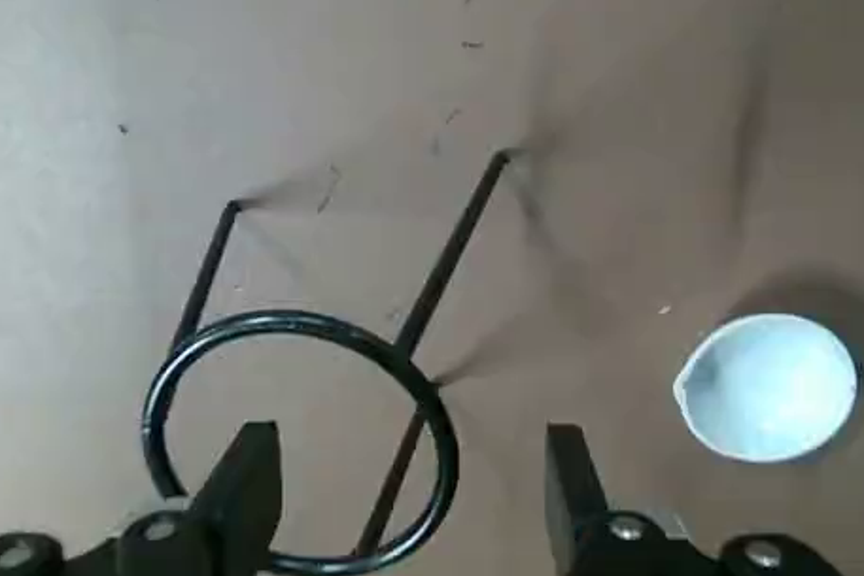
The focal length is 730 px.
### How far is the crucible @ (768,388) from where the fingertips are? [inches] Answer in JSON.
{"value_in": 7.7}

